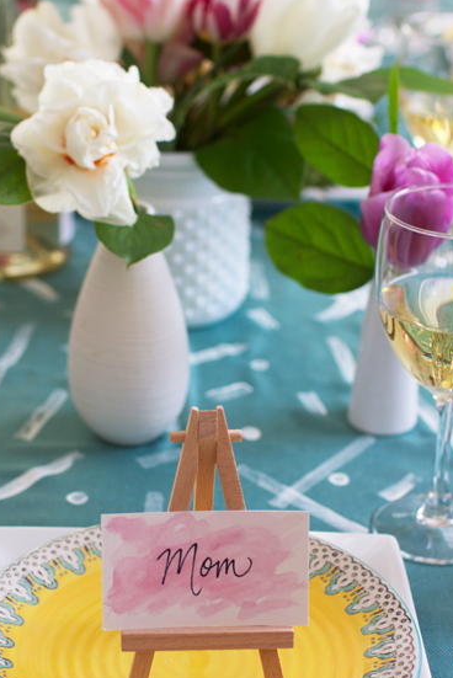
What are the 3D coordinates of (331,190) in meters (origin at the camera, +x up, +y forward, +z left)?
(0.18, 1.13, -0.13)

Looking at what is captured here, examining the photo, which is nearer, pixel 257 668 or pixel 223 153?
pixel 257 668

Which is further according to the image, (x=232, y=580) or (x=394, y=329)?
(x=394, y=329)

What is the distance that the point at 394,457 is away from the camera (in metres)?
0.76

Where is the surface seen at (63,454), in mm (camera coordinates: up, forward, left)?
(-92, 747, 130)

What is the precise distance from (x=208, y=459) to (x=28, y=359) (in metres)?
0.43

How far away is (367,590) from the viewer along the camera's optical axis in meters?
0.53

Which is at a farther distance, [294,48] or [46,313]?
[46,313]

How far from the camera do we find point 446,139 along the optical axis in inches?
40.6

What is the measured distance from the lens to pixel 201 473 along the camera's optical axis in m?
0.49

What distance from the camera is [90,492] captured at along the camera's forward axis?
0.70m

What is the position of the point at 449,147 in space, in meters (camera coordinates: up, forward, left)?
(0.21, 1.04, -0.24)

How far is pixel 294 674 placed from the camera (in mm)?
496

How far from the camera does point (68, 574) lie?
21.7 inches

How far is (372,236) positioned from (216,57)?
0.75 ft

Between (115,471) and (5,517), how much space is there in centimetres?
9

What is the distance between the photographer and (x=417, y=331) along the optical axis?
0.59m

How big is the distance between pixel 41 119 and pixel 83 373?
0.21m

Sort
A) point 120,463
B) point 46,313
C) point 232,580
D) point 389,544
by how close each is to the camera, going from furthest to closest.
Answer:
point 46,313 > point 120,463 > point 389,544 > point 232,580

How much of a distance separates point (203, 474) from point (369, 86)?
0.43 m

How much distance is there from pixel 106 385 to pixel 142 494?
0.09 m

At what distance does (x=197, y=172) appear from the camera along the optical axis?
2.68 feet

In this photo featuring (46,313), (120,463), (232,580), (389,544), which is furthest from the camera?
(46,313)
